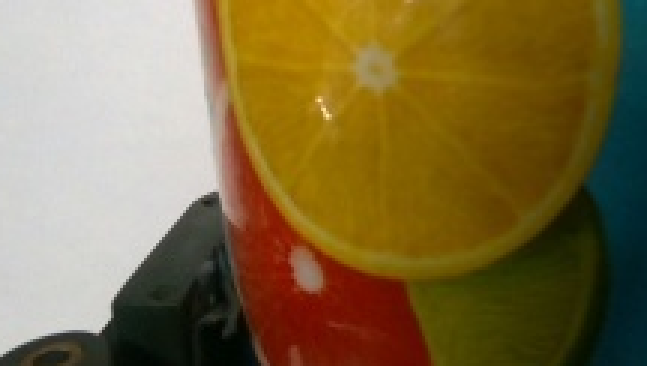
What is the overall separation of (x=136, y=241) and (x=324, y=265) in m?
0.24

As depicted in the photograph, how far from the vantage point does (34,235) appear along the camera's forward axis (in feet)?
1.05

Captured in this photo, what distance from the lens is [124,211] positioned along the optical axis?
29.6 centimetres

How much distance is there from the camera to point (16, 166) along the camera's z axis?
0.33 m

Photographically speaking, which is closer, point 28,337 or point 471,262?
point 471,262

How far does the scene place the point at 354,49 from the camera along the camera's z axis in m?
0.05

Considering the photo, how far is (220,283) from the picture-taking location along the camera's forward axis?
8.1 cm

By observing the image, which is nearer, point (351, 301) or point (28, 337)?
point (351, 301)

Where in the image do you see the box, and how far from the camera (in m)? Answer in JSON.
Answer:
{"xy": [429, 133], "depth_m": 0.051}

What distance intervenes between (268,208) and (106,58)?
274mm

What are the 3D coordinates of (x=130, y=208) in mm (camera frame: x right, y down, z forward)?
(-82, 11, 294)

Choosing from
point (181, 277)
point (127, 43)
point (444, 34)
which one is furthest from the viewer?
point (127, 43)

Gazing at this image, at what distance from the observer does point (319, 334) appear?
6.3 cm

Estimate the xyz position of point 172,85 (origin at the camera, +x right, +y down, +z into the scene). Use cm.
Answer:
(-6.4, -4.2, 29.1)

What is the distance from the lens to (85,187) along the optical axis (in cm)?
30.8

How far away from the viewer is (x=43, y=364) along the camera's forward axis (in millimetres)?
71

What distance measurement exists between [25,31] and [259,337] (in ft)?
1.03
